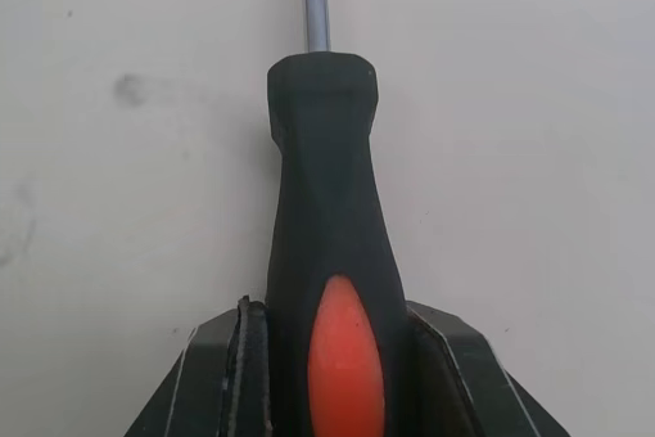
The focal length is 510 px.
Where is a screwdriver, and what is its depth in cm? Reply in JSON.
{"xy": [344, 406], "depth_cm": 7.5}
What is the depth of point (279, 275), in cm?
8.6
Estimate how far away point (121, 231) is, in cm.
10.8
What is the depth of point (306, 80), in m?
0.094
